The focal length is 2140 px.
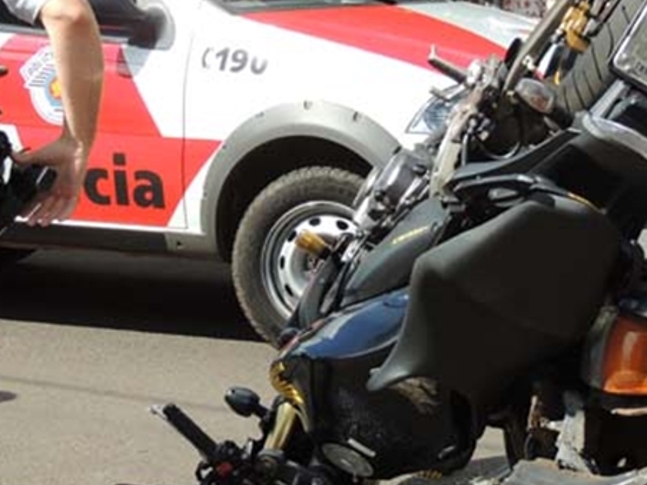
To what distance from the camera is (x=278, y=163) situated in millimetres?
7607

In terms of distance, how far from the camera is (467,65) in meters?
7.39

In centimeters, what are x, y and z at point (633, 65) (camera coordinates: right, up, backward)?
(67, 38, -464)

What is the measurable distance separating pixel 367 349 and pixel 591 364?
57 cm

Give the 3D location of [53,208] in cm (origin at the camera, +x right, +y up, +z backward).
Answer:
(-61, 8, -483)

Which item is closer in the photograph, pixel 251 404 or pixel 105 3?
pixel 251 404

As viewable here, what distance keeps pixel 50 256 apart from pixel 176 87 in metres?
2.42

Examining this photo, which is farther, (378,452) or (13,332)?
(13,332)

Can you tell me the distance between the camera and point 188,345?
313 inches

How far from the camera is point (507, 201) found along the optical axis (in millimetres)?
4619

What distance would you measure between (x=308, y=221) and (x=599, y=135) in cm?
300

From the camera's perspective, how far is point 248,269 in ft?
24.6

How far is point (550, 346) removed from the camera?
15.2 ft

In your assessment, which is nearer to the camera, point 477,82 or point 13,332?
point 477,82

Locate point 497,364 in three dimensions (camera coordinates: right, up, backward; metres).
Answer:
(0.38, -0.26, -4.67)

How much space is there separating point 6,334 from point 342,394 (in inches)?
138

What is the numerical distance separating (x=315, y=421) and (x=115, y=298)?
397 centimetres

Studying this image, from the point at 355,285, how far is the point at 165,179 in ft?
8.99

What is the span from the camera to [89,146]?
479cm

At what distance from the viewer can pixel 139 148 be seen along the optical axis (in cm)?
775

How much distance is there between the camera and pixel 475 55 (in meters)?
7.51
